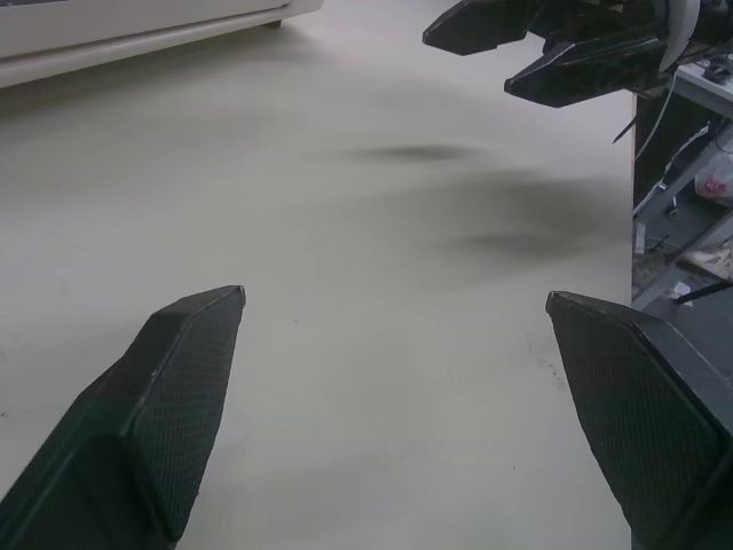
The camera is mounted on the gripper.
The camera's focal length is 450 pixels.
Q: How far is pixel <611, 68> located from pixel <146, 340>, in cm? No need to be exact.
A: 22 cm.
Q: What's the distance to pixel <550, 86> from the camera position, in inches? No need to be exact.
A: 8 in.
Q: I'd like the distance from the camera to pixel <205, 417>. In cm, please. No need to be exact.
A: 8 cm.
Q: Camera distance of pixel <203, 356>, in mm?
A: 77 mm.
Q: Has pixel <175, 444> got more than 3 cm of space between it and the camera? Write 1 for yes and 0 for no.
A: 1
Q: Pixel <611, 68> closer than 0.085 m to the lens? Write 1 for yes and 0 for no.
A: 0
